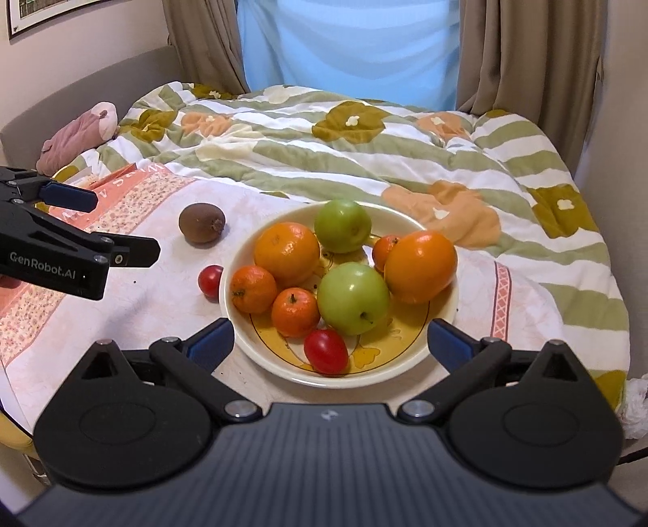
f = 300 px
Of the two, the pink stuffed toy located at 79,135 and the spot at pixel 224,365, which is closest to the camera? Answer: The spot at pixel 224,365
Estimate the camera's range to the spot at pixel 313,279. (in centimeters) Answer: 28.0 cm
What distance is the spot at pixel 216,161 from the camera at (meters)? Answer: 0.882 m
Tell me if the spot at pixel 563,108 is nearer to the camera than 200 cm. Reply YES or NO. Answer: YES
